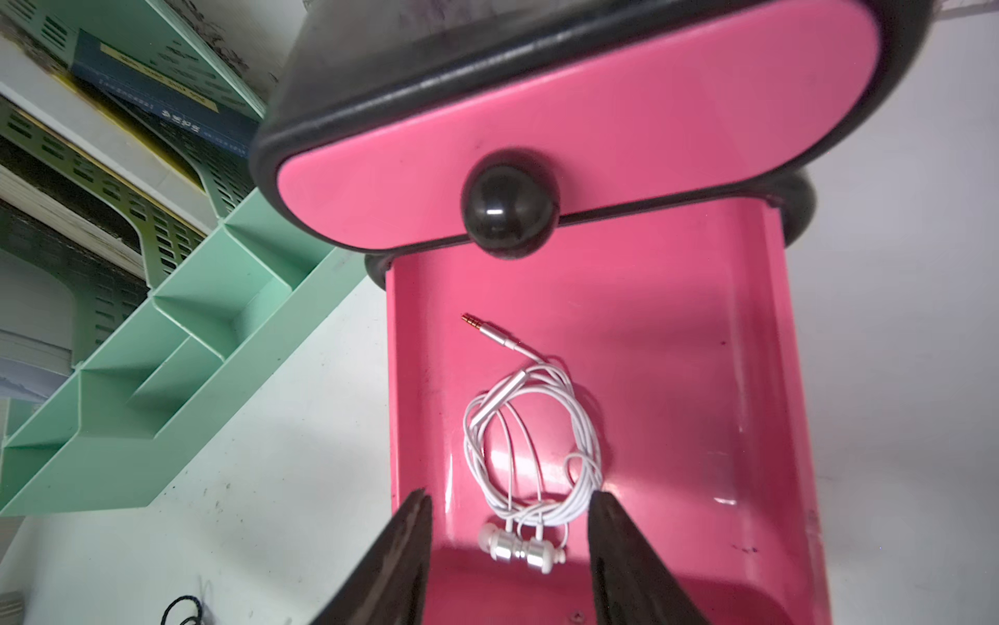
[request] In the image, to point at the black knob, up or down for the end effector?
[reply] up
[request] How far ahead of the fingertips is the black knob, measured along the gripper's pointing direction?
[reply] roughly 1.7 inches
